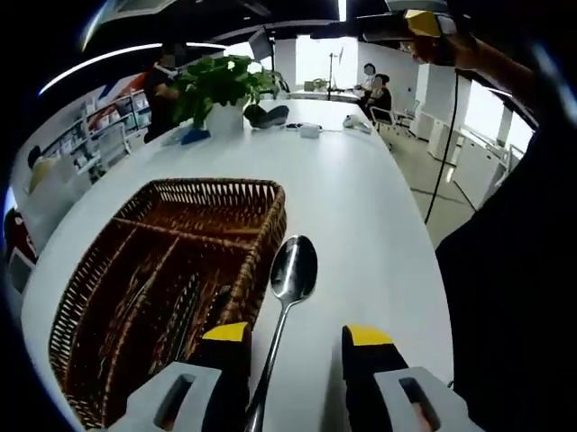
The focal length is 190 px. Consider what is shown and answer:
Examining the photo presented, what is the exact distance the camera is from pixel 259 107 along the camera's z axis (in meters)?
0.579

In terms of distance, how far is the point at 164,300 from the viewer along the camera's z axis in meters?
0.137

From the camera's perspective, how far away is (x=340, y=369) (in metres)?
0.120

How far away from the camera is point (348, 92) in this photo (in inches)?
100.37

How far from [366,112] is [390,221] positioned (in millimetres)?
2850

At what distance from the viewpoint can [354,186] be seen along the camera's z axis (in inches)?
12.05

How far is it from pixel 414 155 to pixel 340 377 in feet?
10.562

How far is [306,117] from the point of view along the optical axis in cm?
73.6

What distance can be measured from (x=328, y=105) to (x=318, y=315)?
1.380m

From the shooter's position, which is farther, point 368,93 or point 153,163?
point 368,93

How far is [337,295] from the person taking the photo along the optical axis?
0.170 m

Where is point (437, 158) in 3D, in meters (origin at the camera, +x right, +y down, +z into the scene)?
(2.335, -1.249, 2.392)

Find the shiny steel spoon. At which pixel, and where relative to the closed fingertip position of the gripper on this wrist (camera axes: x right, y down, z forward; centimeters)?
[286,285], offset (-0.9, -0.2, 4.4)

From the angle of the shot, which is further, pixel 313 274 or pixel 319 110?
pixel 319 110

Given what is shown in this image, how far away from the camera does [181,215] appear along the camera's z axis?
9.59 inches

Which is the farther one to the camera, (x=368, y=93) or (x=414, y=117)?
(x=414, y=117)

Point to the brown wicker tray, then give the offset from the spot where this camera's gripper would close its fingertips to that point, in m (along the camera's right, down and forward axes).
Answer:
(171, 261), offset (-0.116, -0.024, 0.023)

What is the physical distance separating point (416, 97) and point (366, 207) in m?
5.296

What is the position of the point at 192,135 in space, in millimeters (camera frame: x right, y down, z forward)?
(-393, -360, 553)
